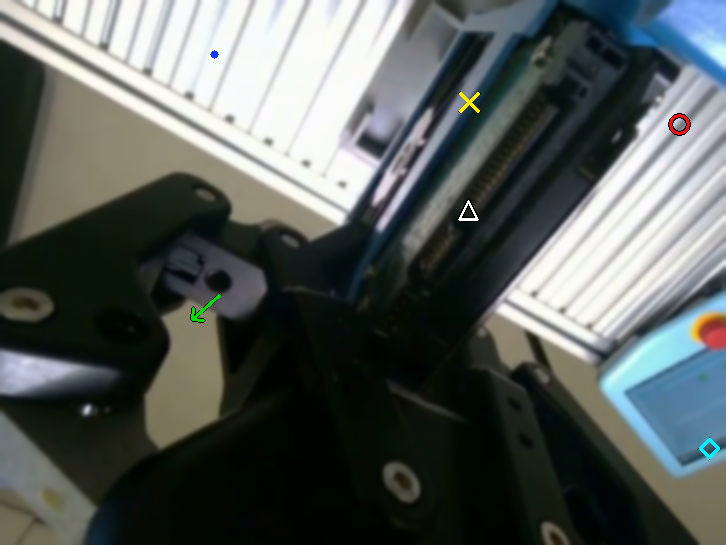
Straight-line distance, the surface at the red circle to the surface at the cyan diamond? 400mm
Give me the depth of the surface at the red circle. 422mm
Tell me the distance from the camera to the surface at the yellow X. 116mm
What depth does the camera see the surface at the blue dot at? 417mm
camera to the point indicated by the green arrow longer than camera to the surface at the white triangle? Yep
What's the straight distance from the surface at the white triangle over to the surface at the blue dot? 390mm
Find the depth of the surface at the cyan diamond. 566mm
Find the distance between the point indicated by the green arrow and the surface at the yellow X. 1636mm
